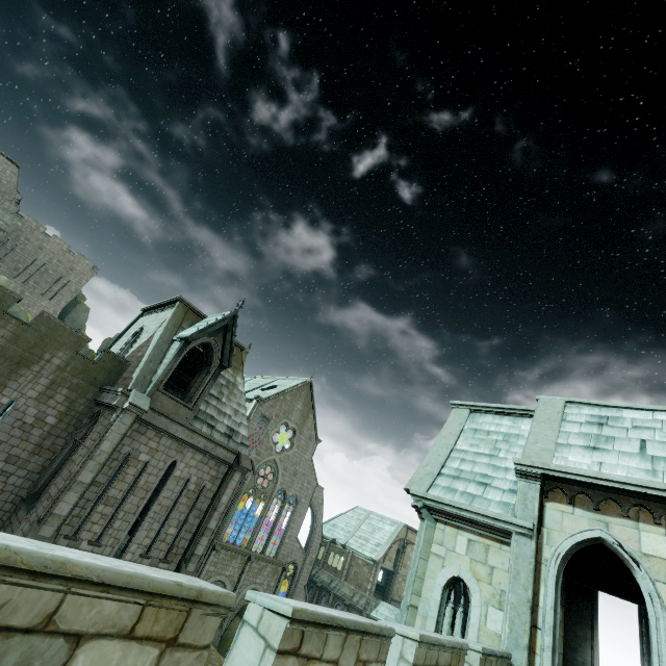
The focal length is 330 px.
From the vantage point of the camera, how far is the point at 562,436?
32.5 feet

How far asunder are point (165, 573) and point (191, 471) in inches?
640

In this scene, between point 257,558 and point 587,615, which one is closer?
point 587,615

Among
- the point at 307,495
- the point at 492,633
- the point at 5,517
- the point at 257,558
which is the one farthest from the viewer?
the point at 307,495

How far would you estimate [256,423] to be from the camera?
37844 mm

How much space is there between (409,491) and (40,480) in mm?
16256

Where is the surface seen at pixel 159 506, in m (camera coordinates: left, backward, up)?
(8.19, -15.75, -8.19)

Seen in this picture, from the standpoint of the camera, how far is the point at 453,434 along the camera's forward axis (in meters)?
13.0

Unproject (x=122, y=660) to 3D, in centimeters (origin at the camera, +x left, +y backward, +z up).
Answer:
(135, -214, -210)

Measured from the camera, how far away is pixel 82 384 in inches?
655

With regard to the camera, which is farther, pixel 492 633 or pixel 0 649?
pixel 492 633

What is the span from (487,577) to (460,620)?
15.8 ft

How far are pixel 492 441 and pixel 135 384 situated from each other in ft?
50.3

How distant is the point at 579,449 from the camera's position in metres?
9.31

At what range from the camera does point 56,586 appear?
1930 millimetres

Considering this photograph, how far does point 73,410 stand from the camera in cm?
1631

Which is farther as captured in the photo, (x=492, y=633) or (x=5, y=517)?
(x=5, y=517)

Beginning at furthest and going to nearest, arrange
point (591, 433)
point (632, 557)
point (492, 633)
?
point (591, 433), point (492, 633), point (632, 557)

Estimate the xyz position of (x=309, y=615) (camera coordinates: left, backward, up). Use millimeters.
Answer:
(231, -3289, -2791)

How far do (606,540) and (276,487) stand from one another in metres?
36.2

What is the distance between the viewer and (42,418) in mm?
15461

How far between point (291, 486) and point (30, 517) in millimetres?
31066

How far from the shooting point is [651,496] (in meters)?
7.77
